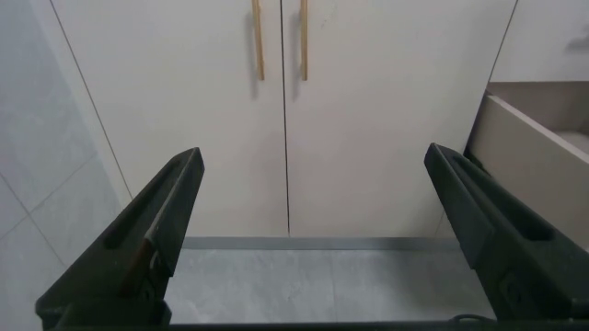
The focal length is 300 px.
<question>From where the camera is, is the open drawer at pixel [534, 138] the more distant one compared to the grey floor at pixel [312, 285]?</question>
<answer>No.</answer>
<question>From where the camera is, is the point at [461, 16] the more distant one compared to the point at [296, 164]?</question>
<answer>No.</answer>
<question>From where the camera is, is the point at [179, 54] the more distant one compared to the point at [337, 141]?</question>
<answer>No.</answer>
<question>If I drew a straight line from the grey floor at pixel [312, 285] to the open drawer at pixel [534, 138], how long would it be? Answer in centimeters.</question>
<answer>60 centimetres.</answer>
